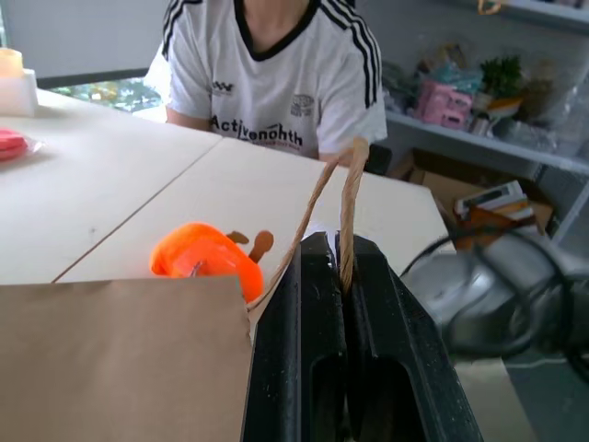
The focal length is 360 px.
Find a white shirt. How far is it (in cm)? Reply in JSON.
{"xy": [277, 74], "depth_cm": 72.1}
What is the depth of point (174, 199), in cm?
43.9
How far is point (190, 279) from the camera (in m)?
0.280
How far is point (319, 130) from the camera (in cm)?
74.1
